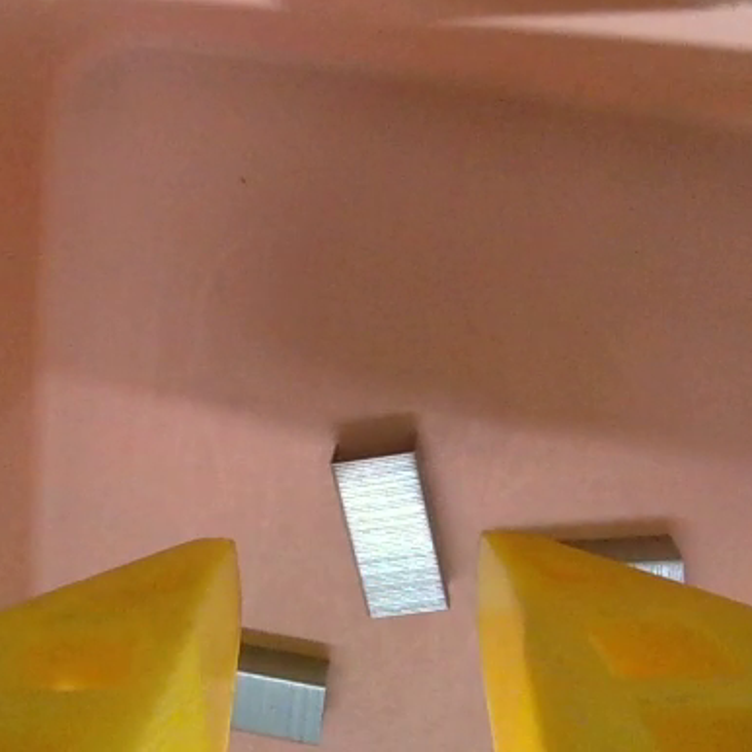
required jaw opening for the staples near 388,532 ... 12 millimeters
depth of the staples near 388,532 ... 116 millimeters
